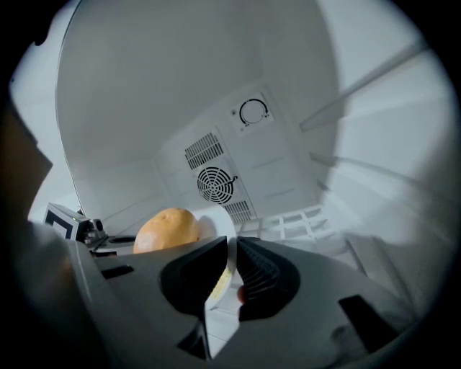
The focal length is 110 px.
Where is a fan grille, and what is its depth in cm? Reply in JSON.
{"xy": [215, 184], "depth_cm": 20.9}
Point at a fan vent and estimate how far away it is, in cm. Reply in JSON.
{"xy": [207, 149], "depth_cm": 20.5}
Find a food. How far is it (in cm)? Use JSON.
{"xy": [173, 227], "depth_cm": 11.2}
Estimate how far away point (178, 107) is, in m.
0.14
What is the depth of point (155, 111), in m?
0.12
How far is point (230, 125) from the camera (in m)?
0.17
